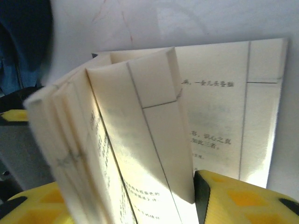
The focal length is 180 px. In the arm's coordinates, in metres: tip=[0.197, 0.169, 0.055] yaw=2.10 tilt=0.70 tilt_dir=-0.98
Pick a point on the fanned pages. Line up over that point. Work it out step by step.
Fanned pages: pixel (141, 140)
Going straight down, the gripper lands at: (150, 177)
Gap right in the picture ≈ -0.001 m
Gap up in the picture ≈ 0.028 m
Picture right, in the arm's axes = (cos(yaw), sin(yaw)) = (cos(2.10), sin(2.10)) = (-0.505, 0.863)
Picture up, in the arm's axes = (-sin(yaw), cos(yaw)) = (-0.863, -0.505)
Move = gap right × picture right + gap up × picture up = -0.001 × (-0.505, 0.863) + 0.028 × (-0.863, -0.505) = (-0.024, -0.015) m
Goal = tip + move = (0.197, 0.169) + (-0.024, -0.015) = (0.173, 0.154) m
Length of the move = √((-0.024)² + (-0.015)²) = 0.028 m
Lined up to begin with (within 0.02 m)? 0.028 ≥ 0.02, so no
